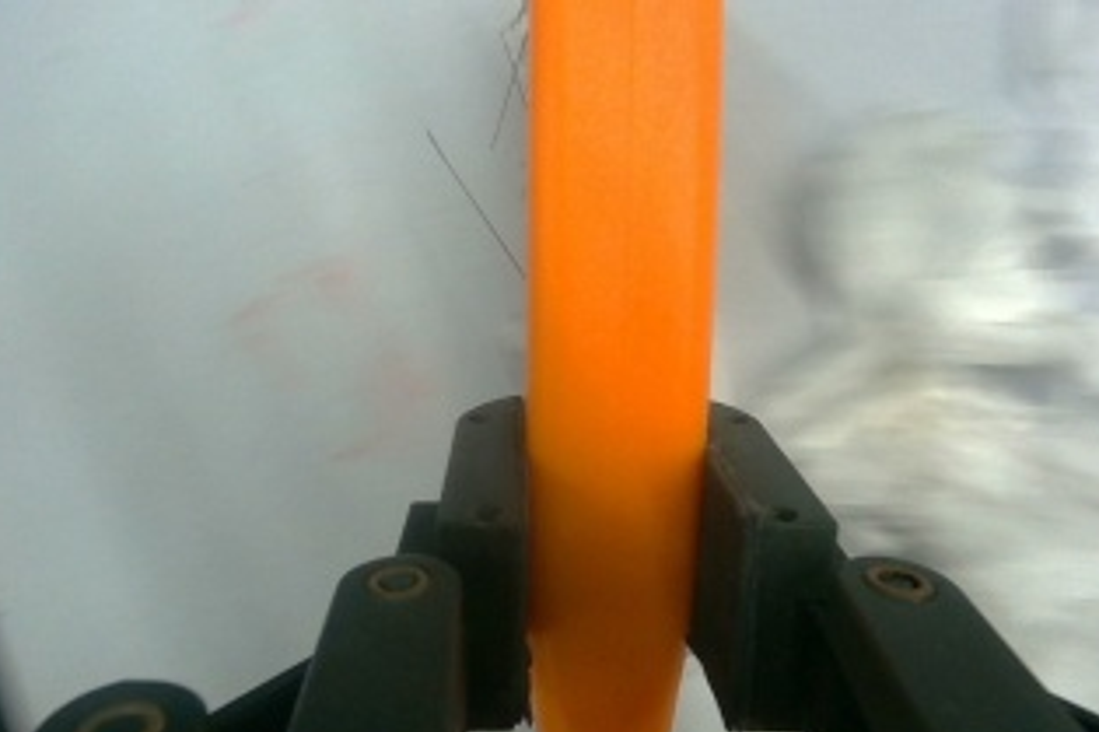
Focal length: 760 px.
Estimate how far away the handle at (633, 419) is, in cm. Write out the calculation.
Real size ≈ 2.1 cm
Opposite edges: (526, 419), (705, 420)
Apparent size = √((705 − 526)² + (420 − 419)²) = 179 px
Depth = focal length × real size / apparent size = 760 × 2.1 / 179 = 8.9 cm
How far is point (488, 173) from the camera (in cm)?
17.8
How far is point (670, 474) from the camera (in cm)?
9.0
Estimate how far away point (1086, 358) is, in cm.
15.4
